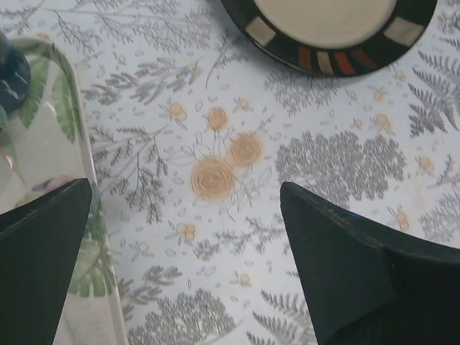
Question: State which way the plate at column 331, row 10 must move sideways for it to be horizontally centred in the photo.
Answer: left

Question: Advancing 0.09 meters: do the gripper fingertips pass the plate at column 331, row 10?
Answer: no

